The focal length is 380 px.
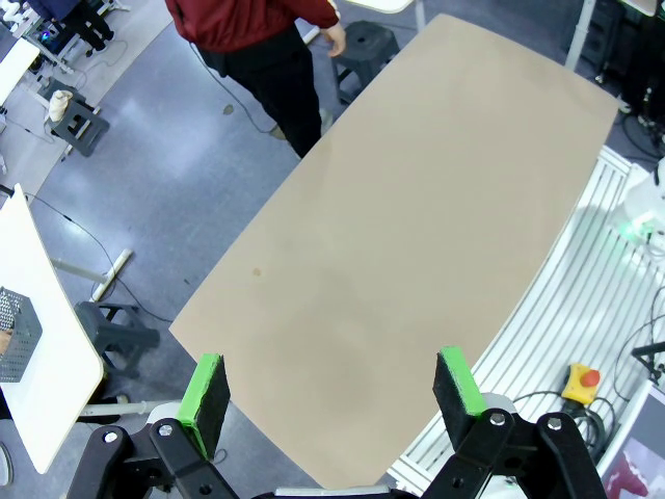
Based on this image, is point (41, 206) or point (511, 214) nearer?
point (511, 214)

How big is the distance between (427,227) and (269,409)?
0.52 meters

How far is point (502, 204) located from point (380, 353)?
413mm

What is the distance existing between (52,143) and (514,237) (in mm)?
3825

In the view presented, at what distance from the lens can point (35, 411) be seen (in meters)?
0.93

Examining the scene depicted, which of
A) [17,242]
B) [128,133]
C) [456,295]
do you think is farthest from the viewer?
[128,133]

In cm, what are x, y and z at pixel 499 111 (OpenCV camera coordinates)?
(41.4, -35.7, 82.1)

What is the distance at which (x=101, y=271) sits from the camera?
2143 mm

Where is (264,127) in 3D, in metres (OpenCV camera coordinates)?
(-0.393, -0.761, 2.112)

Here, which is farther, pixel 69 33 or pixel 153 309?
pixel 69 33

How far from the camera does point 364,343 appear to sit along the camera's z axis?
75.2 centimetres

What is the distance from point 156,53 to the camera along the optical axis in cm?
274.7

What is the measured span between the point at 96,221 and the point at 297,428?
7.566 ft

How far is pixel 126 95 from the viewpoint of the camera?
266.5 cm

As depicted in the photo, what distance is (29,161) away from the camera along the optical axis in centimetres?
284.7

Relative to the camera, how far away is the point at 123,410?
1173 mm

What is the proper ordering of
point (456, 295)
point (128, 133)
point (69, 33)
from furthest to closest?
1. point (69, 33)
2. point (128, 133)
3. point (456, 295)

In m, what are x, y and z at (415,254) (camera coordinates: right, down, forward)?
(0.176, -0.005, 0.777)

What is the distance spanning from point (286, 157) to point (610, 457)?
6.367 ft

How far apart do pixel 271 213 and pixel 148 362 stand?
4.907 feet

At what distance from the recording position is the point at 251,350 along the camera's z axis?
80.7 centimetres

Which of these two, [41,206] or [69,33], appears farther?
[69,33]

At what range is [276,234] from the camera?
87.1cm
